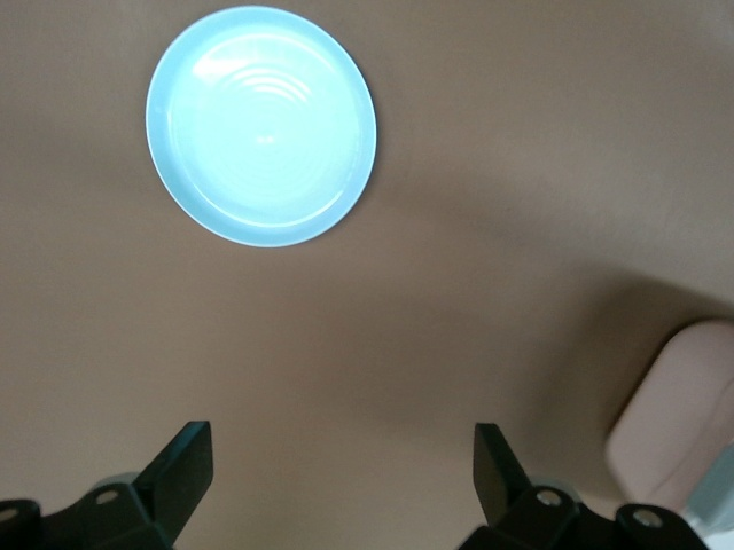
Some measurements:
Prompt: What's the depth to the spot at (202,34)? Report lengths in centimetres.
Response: 33.6 cm

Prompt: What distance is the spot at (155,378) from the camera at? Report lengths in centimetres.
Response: 44.4 cm

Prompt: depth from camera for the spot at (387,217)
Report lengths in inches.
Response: 15.7 in

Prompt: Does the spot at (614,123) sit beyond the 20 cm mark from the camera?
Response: Yes

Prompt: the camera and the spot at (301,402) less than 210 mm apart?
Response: No

